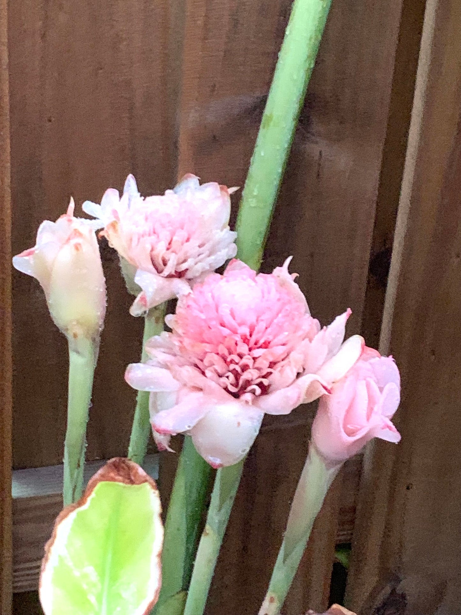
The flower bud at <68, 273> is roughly 1.9 inches across.
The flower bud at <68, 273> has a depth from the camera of 19.9 inches.
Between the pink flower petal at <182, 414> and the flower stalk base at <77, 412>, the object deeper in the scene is the flower stalk base.
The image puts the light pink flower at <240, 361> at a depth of 19.0 inches.
